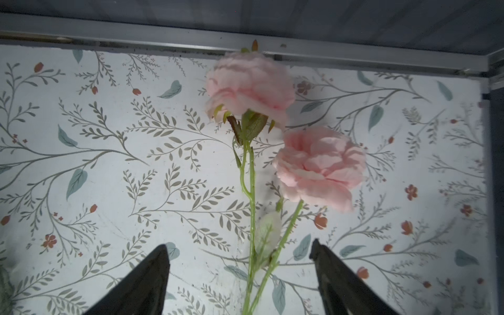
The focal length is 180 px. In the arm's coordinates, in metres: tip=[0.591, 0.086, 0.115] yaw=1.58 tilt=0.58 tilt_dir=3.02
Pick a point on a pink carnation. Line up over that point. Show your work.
Pink carnation: at (319, 164)
Spot straight below the gripper: (238, 215)
Error right in the picture ≈ 0.068 m
Error up in the picture ≈ 0.049 m
Picture right, in the arm's axes = (cos(yaw), sin(yaw)) = (cos(1.58), sin(1.58)) = (-0.009, 1.000)
Picture up, in the arm's axes = (-sin(yaw), cos(yaw)) = (-1.000, -0.009)
Move = error right × picture right + error up × picture up = 0.068 × (-0.009, 1.000) + 0.049 × (-1.000, -0.009) = (-0.050, 0.068) m
Target = tip + move = (0.591, 0.086) + (-0.050, 0.068) = (0.541, 0.154) m
Distance to move = √((-0.050)² + 0.068²) = 0.084 m
Lined up already (within 0.02 m)? 0.084 ≥ 0.02, so no
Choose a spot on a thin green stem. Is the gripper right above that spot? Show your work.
Thin green stem: at (273, 264)
Spot straight below the gripper: (238, 215)
Error right in the picture ≈ 0.040 m
Error up in the picture ≈ -0.049 m
Picture right, in the arm's axes = (cos(yaw), sin(yaw)) = (cos(1.58), sin(1.58)) = (-0.009, 1.000)
Picture up, in the arm's axes = (-sin(yaw), cos(yaw)) = (-1.000, -0.009)
Move = error right × picture right + error up × picture up = 0.040 × (-0.009, 1.000) + (-0.049) × (-1.000, -0.009) = (0.049, 0.040) m
Target = tip + move = (0.591, 0.086) + (0.049, 0.040) = (0.640, 0.126) m
Distance to move = √(0.049² + 0.040²) = 0.063 m
Lined up (within 0.02 m)? 0.063 ≥ 0.02, so no
